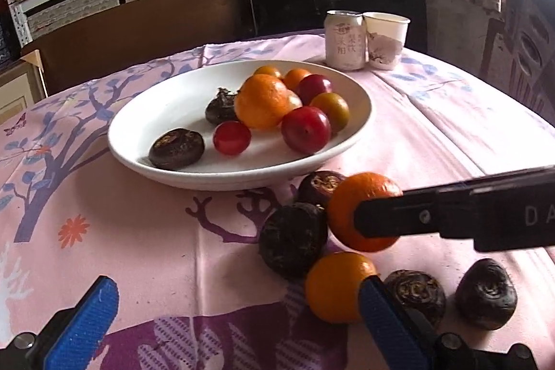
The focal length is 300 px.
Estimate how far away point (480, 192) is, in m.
0.068
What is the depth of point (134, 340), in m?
0.144
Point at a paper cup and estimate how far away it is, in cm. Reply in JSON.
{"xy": [387, 31], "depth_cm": 34.2}
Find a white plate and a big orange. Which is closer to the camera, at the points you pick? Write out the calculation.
White plate: pixel (176, 103), depth ≈ 33.6 cm
Big orange: pixel (264, 101), depth ≈ 21.3 cm
Compare the depths: 21.3 < 33.6
Closer: big orange
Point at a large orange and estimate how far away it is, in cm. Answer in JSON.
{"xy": [333, 280], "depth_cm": 12.6}
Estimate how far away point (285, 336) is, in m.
0.139
